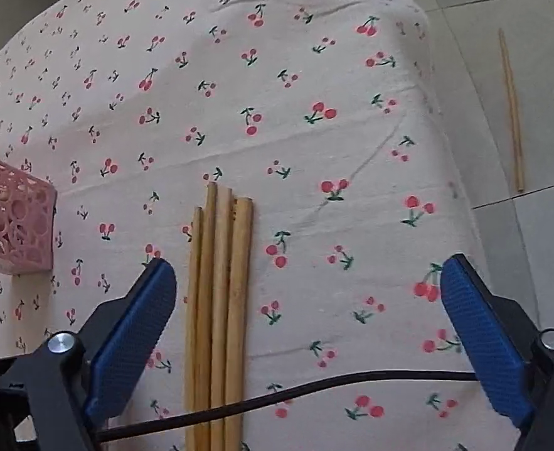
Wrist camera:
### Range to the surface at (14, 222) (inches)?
About 9.1 inches.

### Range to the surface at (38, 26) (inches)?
About 13.7 inches.

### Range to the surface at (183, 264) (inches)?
About 8.5 inches.

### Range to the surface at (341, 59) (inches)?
About 8.2 inches.

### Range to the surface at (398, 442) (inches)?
About 6.1 inches.

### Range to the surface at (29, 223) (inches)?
About 9.6 inches.

